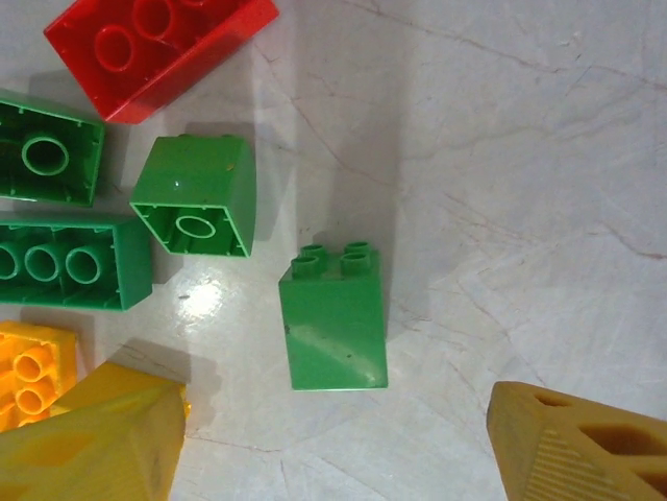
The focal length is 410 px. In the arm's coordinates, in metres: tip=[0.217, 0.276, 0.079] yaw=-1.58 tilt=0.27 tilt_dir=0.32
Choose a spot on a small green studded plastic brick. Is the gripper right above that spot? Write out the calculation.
Small green studded plastic brick: pixel (334, 329)
Spot straight below the gripper: (344, 340)
Error right in the image ≈ -0.004 m
Error up in the image ≈ 0.004 m
Image right, in the arm's axes = (cos(yaw), sin(yaw)) = (cos(-1.58), sin(-1.58)) = (-0.009, -1.000)
Image up, in the arm's axes = (-sin(yaw), cos(yaw)) = (1.000, -0.009)
Move = error right * image right + error up * image up = -0.004 * (-0.009, -1.000) + 0.004 * (1.000, -0.009) = (0.004, 0.004) m
Target = tip + move = (0.217, 0.276) + (0.004, 0.004) = (0.221, 0.280) m
Distance to move = sqrt(0.004^2 + 0.004^2) = 0.006 m
Lined up (within 0.02 m)? 0.006 < 0.02, so yes
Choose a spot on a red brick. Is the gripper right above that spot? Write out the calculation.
Red brick: pixel (156, 47)
Spot straight below the gripper: (344, 340)
Error right in the image ≈ -0.058 m
Error up in the image ≈ 0.090 m
Image right, in the arm's axes = (cos(yaw), sin(yaw)) = (cos(-1.58), sin(-1.58)) = (-0.009, -1.000)
Image up, in the arm's axes = (-sin(yaw), cos(yaw)) = (1.000, -0.009)
Move = error right * image right + error up * image up = -0.058 * (-0.009, -1.000) + 0.090 * (1.000, -0.009) = (0.091, 0.057) m
Target = tip + move = (0.217, 0.276) + (0.091, 0.057) = (0.308, 0.333) m
Distance to move = sqrt(0.091^2 + 0.057^2) = 0.107 m
Lined up (within 0.02 m)? 0.107 >= 0.02, so no
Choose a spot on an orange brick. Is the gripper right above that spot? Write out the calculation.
Orange brick: pixel (36, 371)
Spot straight below the gripper: (344, 340)
Error right in the image ≈ -0.132 m
Error up in the image ≈ -0.028 m
Image right, in the arm's axes = (cos(yaw), sin(yaw)) = (cos(-1.58), sin(-1.58)) = (-0.009, -1.000)
Image up, in the arm's axes = (-sin(yaw), cos(yaw)) = (1.000, -0.009)
Move = error right * image right + error up * image up = -0.132 * (-0.009, -1.000) + (-0.028) * (1.000, -0.009) = (-0.027, 0.132) m
Target = tip + move = (0.217, 0.276) + (-0.027, 0.132) = (0.190, 0.408) m
Distance to move = sqrt((-0.027)^2 + 0.132^2) = 0.135 m
Lined up (within 0.02 m)? 0.135 >= 0.02, so no
